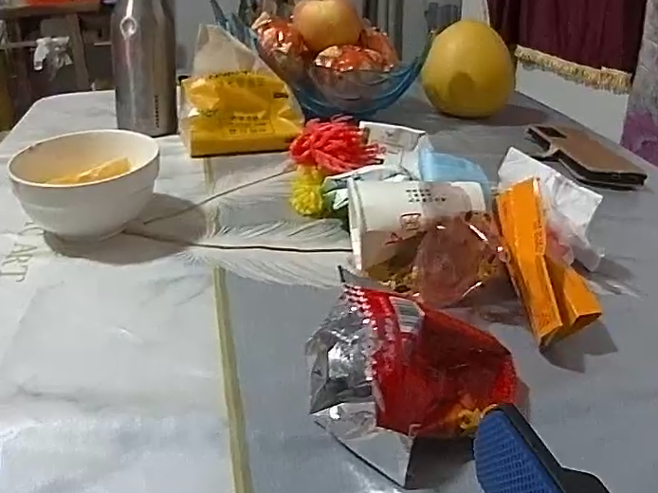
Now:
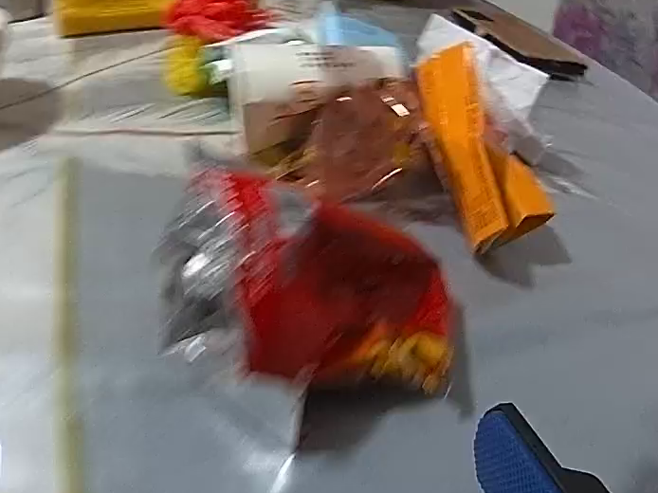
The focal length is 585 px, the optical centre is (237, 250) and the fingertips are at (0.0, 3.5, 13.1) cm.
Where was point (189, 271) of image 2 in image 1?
[330, 359]
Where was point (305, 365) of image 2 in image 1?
[413, 425]
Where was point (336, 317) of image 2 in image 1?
[434, 391]
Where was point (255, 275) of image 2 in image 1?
[383, 360]
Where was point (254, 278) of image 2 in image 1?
[382, 362]
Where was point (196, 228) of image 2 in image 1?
[338, 328]
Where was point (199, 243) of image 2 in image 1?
[337, 339]
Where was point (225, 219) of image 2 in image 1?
[363, 322]
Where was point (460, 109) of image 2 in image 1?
[529, 233]
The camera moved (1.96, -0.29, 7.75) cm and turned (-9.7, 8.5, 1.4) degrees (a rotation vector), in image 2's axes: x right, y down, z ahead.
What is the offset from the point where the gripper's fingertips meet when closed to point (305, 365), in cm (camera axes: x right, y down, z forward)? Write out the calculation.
In image 1: (413, 425)
Lens distortion: too large to triangulate
Estimated depth ≈ 16.5 cm
Right of the camera = (x - centre x) · depth / focal length = (305 - 237) · 16.5 / 585 = 1.9 cm
Down from the camera = (y - centre y) · depth / focal length = (365 - 250) · 16.5 / 585 = 3.2 cm
From the fingertips = (right, down, depth) - fingertips = (1.9, 3.2, 16.5) - (0.0, 3.5, 13.1) = (1.9, -0.3, 3.4) cm
Between the fingers? no
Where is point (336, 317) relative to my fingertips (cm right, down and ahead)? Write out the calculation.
In image 1: (434, 391)
Lens distortion: too large to triangulate
Estimated depth ≈ 17.8 cm
Right of the camera = (x - centre x) · depth / focal length = (336 - 237) · 17.8 / 585 = 3.0 cm
Down from the camera = (y - centre y) · depth / focal length = (317 - 250) · 17.8 / 585 = 2.0 cm
From the fingertips = (right, down, depth) - fingertips = (3.0, 2.0, 17.8) - (0.0, 3.5, 13.1) = (3.0, -1.5, 4.7) cm
Between the fingers? no
